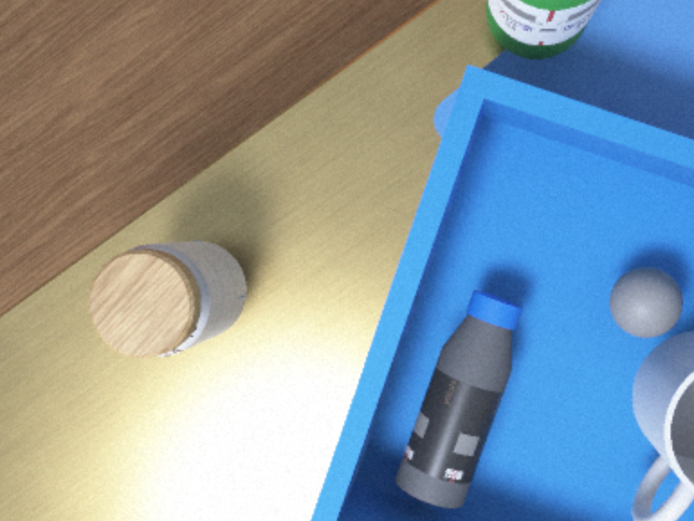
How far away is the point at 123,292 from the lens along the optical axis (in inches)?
17.12

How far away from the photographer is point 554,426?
497 millimetres

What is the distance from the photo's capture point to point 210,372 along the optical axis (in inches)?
20.95

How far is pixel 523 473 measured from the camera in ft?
1.644

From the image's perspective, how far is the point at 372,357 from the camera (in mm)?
439

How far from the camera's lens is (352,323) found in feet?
1.697

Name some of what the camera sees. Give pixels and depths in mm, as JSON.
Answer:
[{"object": "ball", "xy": [646, 301], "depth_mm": 448}, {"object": "jar", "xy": [166, 298], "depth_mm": 432}]

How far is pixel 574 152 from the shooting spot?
0.489 meters

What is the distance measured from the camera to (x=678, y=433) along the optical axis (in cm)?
48.3
